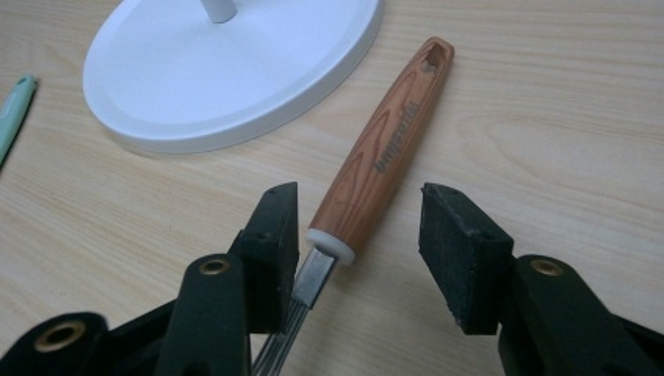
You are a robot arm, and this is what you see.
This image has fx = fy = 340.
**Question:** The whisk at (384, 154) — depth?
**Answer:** 5.3 inches from the camera.

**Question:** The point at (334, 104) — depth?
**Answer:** 7.1 inches from the camera.

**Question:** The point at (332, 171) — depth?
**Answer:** 6.4 inches from the camera.

